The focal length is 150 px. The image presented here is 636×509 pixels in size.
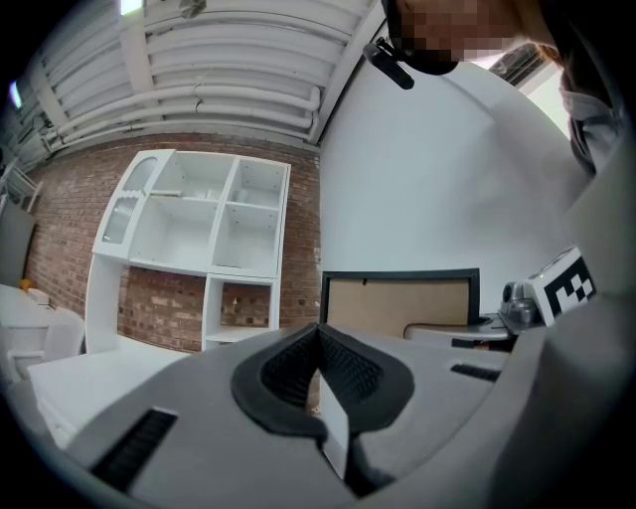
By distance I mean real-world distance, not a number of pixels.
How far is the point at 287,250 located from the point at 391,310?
33.98 inches

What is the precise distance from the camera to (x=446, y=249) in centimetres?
28.2

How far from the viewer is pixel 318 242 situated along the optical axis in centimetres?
107.4

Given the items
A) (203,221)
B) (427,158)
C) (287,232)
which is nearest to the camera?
(427,158)

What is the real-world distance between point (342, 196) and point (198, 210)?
779 mm

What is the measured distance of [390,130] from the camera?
0.46 meters

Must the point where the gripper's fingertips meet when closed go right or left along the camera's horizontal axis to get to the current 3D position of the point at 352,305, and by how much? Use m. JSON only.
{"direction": "right", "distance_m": 0.041}

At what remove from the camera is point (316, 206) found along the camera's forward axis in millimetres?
1157

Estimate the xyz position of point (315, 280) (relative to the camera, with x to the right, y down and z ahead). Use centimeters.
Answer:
(-0.6, 19.0, 98.6)

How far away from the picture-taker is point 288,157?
120.6 cm

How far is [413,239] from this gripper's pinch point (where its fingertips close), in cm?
38.8

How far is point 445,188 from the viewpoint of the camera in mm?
282

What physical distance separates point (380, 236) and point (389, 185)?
0.19 meters

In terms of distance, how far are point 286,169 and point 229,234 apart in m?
0.48

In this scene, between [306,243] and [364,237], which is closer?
[364,237]

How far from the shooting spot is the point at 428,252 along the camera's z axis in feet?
1.08

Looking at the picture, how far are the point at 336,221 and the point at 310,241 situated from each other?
26.5 centimetres

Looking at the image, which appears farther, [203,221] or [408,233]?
[203,221]

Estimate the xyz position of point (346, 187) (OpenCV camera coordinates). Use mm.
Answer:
(167, -364, 790)

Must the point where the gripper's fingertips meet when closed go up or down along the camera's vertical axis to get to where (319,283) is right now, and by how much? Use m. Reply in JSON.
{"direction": "down", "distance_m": 0.157}

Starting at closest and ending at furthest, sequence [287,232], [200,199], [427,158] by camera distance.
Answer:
[427,158] < [200,199] < [287,232]

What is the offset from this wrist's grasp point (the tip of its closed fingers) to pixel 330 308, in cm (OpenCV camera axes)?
(1.3, 3.2, 10.7)

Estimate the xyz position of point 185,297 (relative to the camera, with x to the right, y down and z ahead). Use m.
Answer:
(-0.743, 0.258, 0.672)

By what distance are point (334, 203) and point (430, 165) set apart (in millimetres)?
631

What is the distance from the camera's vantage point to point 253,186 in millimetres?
905

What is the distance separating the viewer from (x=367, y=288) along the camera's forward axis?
18.7cm

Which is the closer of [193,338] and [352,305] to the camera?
[352,305]
